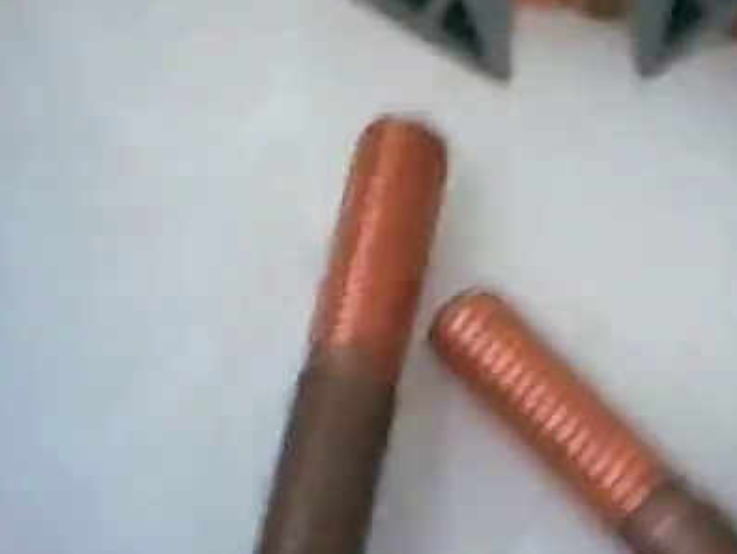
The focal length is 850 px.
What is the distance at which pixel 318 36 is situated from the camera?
17.2 centimetres

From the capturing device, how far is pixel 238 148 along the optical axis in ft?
0.602

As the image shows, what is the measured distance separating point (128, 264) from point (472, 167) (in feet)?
0.271

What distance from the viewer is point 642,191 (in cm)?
19.4

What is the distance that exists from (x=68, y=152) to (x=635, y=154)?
0.124 m

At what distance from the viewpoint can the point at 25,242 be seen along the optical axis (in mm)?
192

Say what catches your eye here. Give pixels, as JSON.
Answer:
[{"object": "slanted bolt", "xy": [623, 480]}, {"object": "long bolt", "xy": [343, 407]}]

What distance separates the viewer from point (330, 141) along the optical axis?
0.183 m

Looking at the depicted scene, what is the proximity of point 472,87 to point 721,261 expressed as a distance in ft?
0.244

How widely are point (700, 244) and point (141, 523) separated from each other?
0.161 m

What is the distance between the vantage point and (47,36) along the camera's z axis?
0.553 feet

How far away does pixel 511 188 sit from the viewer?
0.192 metres

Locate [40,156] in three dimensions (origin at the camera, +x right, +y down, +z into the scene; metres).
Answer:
(-0.072, -0.026, 0.182)

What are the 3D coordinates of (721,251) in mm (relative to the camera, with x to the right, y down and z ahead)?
(81, -6, 203)

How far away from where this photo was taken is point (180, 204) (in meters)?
0.190
